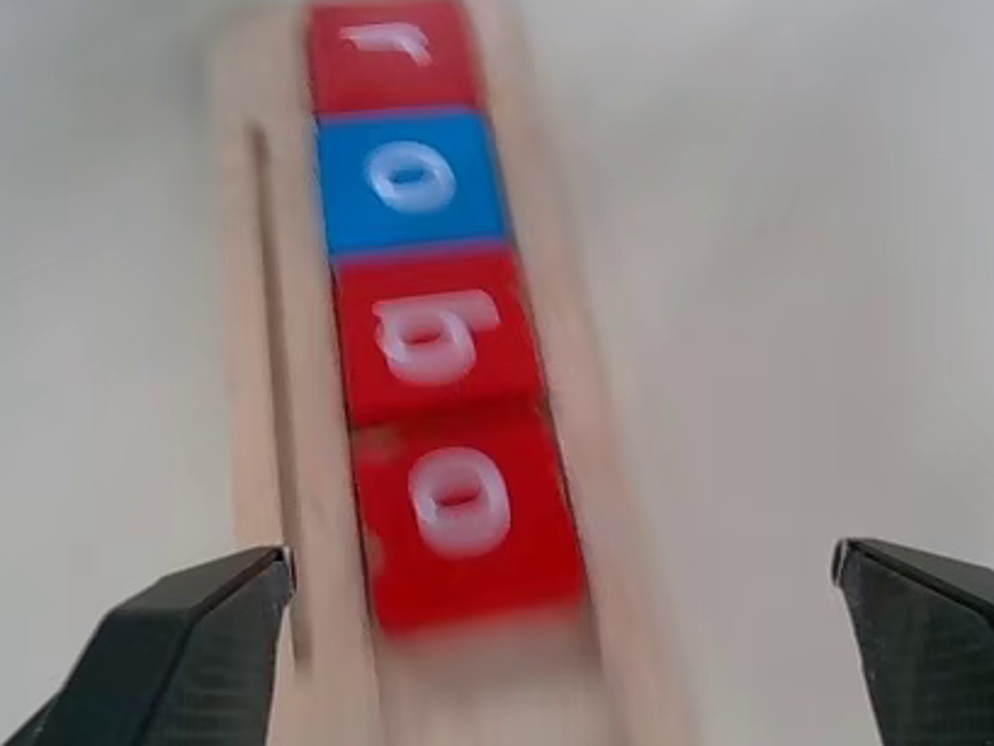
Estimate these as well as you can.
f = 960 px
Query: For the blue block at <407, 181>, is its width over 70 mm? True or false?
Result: False
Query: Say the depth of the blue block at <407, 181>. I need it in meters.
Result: 0.178
